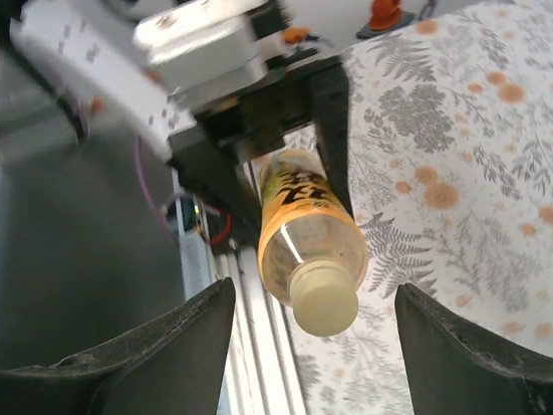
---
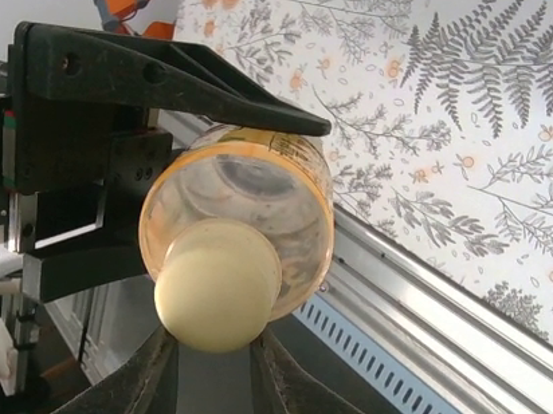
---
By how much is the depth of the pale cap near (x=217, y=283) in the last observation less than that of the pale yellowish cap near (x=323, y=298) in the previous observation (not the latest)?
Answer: 0.044 meters.
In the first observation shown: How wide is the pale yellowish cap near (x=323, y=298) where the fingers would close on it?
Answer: 0.029 meters.
